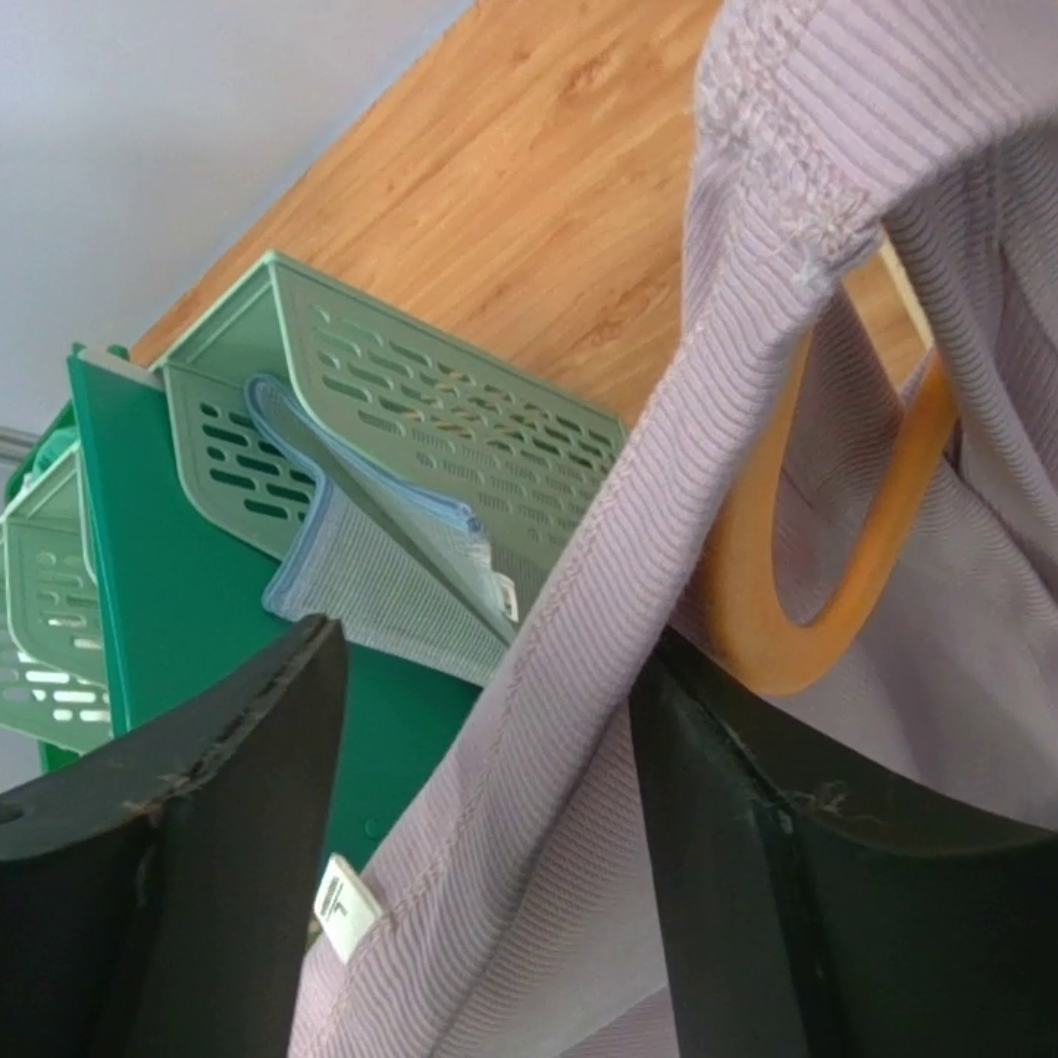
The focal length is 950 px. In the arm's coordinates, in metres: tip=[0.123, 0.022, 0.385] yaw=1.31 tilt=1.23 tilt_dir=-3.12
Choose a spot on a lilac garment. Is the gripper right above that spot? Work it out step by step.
Lilac garment: at (936, 119)
Where the gripper would land: (1000, 718)
Gap right in the image ≈ 0.079 m, ignoring height (the point only appears left of the landing spot because of the viewpoint)
Gap up in the image ≈ 0.042 m
Image right, in the arm's axes = (cos(yaw), sin(yaw)) = (cos(1.31), sin(1.31)) = (0.258, 0.966)
Image up, in the arm's axes = (-sin(yaw), cos(yaw)) = (-0.966, 0.258)
Move = gap right * image right + gap up * image up = 0.079 * (0.258, 0.966) + 0.042 * (-0.966, 0.258) = (-0.020, 0.087) m
Goal = tip + move = (0.123, 0.022) + (-0.020, 0.087) = (0.103, 0.109) m
Distance to move = sqrt((-0.020)^2 + 0.087^2) = 0.089 m
Lined up (within 0.02 m)? 0.089 >= 0.02, so no
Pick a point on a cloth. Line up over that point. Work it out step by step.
Cloth: at (387, 560)
Where the gripper would land: (1000, 718)
Gap right in the image ≈ -0.202 m
Gap up in the image ≈ 0.070 m
Image right, in the arm's axes = (cos(yaw), sin(yaw)) = (cos(1.31), sin(1.31)) = (0.258, 0.966)
Image up, in the arm's axes = (-sin(yaw), cos(yaw)) = (-0.966, 0.258)
Move = gap right * image right + gap up * image up = -0.202 * (0.258, 0.966) + 0.070 * (-0.966, 0.258) = (-0.120, -0.177) m
Goal = tip + move = (0.123, 0.022) + (-0.120, -0.177) = (0.003, -0.155) m
Distance to move = sqrt((-0.120)^2 + (-0.177)^2) = 0.214 m
Lined up already (within 0.02 m)? 0.214 >= 0.02, so no
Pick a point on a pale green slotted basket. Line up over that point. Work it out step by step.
Pale green slotted basket: at (485, 435)
Where the gripper would land: (1000, 718)
Gap right in the image ≈ -0.180 m
Gap up in the image ≈ 0.136 m
Image right, in the arm's axes = (cos(yaw), sin(yaw)) = (cos(1.31), sin(1.31)) = (0.258, 0.966)
Image up, in the arm's axes = (-sin(yaw), cos(yaw)) = (-0.966, 0.258)
Move = gap right * image right + gap up * image up = -0.180 * (0.258, 0.966) + 0.136 * (-0.966, 0.258) = (-0.178, -0.139) m
Goal = tip + move = (0.123, 0.022) + (-0.178, -0.139) = (-0.055, -0.117) m
Distance to move = sqrt((-0.178)^2 + (-0.139)^2) = 0.226 m
Lined up already (within 0.02 m)? 0.226 >= 0.02, so no
